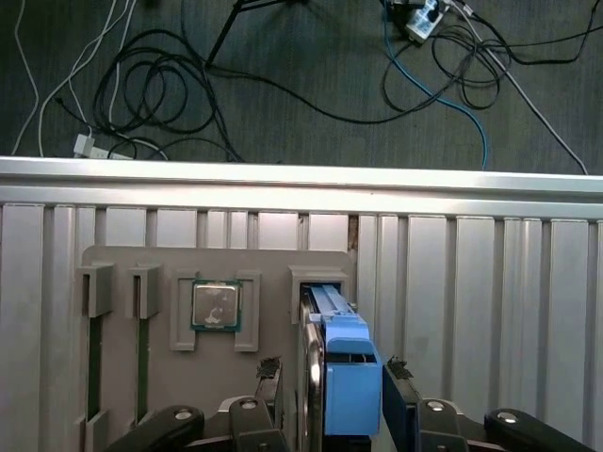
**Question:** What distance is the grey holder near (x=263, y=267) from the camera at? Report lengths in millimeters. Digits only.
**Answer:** 285

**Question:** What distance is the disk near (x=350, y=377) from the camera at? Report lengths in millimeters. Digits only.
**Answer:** 135

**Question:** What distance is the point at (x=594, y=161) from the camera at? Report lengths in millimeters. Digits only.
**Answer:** 1157

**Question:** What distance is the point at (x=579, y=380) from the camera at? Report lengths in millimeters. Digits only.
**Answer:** 301

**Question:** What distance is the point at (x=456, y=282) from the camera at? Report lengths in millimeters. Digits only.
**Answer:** 298

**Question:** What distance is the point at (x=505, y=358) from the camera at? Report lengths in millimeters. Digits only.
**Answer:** 299

